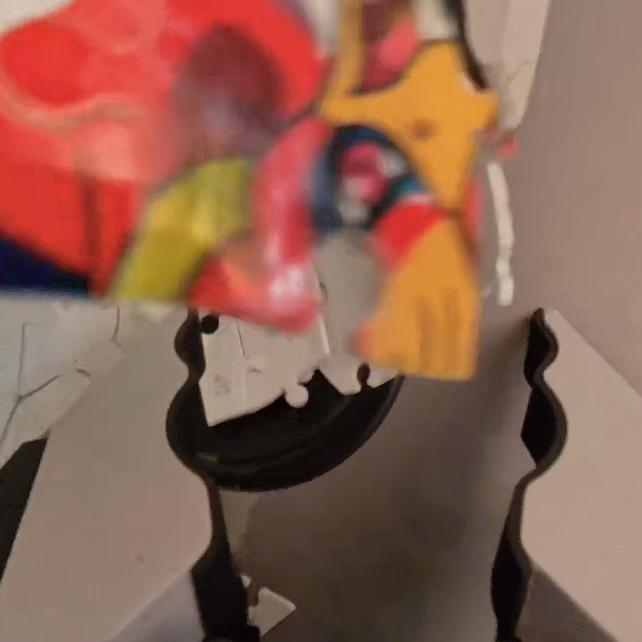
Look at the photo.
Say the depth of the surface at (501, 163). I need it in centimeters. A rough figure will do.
It's about 15 centimeters away.

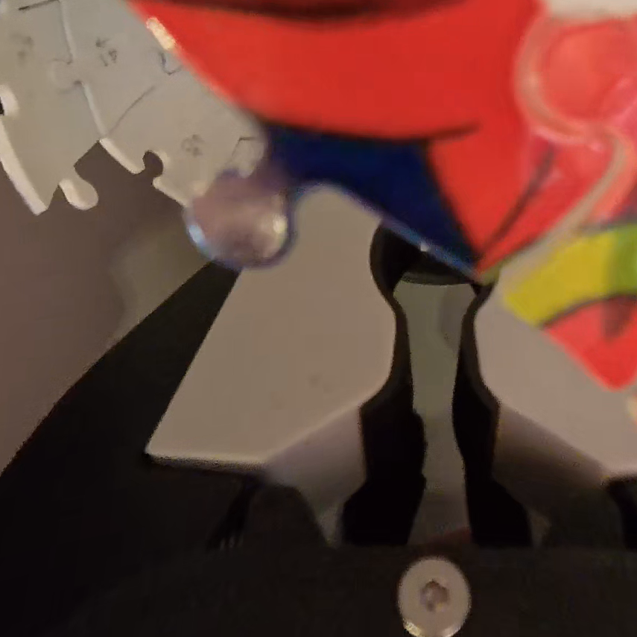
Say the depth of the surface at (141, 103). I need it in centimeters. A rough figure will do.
It's about 11 centimeters away.

